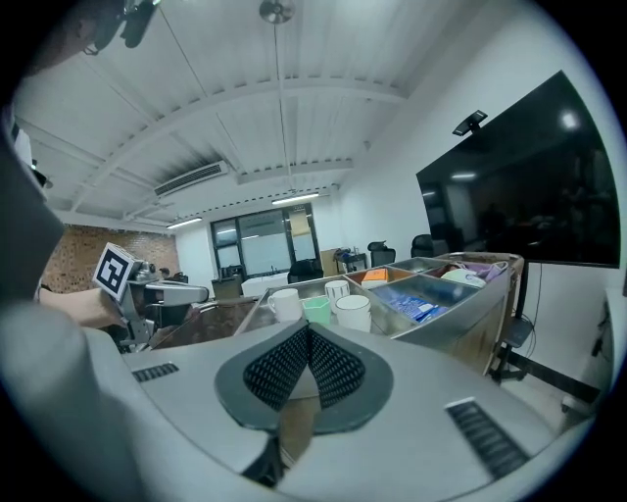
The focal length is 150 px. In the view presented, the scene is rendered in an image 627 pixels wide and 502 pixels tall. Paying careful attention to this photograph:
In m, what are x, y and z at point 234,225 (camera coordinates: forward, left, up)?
(4.115, 2.205, 0.636)

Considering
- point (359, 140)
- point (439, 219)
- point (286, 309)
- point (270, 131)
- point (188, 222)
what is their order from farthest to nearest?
point (188, 222), point (359, 140), point (270, 131), point (439, 219), point (286, 309)

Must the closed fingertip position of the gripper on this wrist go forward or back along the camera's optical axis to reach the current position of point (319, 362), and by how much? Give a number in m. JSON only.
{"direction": "back", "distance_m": 0.024}

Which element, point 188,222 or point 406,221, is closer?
point 406,221

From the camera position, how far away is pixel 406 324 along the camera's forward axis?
22.8 centimetres

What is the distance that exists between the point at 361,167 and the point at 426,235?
6.302 feet

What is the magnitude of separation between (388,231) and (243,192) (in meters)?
3.357

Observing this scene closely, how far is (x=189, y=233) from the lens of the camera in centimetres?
390.7

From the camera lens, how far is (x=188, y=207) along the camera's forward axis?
10.626 ft

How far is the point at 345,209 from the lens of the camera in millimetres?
3789

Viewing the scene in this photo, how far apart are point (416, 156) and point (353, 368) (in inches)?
82.77

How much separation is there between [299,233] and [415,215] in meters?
3.202

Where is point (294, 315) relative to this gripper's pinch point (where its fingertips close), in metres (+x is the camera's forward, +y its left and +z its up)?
(0.329, 0.038, -0.159)

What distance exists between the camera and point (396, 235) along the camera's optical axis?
80.59 inches

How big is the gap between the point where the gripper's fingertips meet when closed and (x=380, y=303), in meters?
0.303

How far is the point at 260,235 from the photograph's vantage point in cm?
423.2

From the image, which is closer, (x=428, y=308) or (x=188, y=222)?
(x=428, y=308)

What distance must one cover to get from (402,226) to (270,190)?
3186 millimetres

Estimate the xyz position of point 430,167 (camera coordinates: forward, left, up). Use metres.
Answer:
(0.841, -0.913, 0.601)

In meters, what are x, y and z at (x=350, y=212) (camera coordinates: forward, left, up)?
(3.540, -1.029, 0.871)

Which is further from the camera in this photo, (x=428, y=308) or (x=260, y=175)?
(x=260, y=175)

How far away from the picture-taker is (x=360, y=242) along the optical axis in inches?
130.16

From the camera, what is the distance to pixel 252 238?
4.208m

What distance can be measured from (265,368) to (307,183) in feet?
13.482

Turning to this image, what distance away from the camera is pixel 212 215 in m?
4.004

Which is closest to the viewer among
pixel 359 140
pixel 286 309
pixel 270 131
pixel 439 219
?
pixel 286 309

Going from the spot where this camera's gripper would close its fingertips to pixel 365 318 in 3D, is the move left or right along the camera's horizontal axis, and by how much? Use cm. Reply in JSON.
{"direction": "right", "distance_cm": 12.9}
